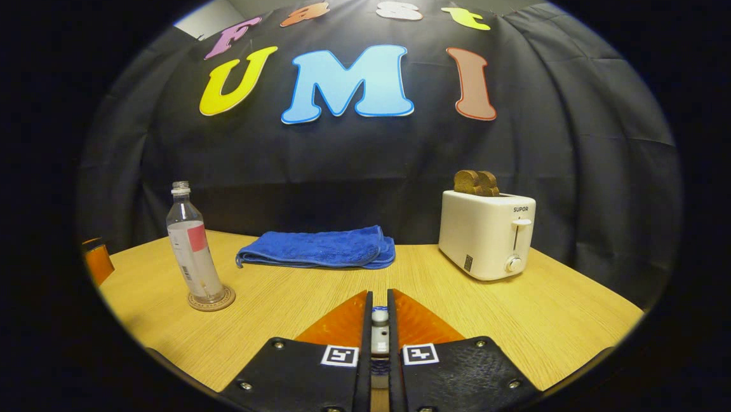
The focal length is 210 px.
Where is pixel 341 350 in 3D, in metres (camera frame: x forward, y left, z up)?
(0.065, 0.011, -0.069)

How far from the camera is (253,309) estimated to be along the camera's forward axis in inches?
9.09

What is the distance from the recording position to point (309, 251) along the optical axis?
415 millimetres

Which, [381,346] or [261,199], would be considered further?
[261,199]

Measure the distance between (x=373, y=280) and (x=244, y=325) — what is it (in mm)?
237

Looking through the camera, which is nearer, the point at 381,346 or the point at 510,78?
the point at 381,346

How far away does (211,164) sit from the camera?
49.3 centimetres

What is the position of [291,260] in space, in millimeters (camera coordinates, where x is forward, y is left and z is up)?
(391, 156, -130)

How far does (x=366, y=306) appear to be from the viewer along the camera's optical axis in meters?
0.115

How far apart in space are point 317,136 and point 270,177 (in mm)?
177

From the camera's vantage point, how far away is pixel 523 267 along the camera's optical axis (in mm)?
275

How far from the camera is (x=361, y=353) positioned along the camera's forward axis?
0.220ft

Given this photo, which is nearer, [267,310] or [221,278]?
[267,310]

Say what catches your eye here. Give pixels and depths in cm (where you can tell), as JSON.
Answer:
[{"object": "white toaster", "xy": [486, 234], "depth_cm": 28.1}, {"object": "folded blue towel", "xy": [316, 248], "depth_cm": 42.7}, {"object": "wooden table", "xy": [542, 313]}, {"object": "bottle", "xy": [192, 250]}]

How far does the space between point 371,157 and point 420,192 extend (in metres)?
0.159

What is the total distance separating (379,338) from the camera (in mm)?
85

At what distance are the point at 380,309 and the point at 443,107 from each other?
0.554m

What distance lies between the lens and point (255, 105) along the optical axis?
0.461 m
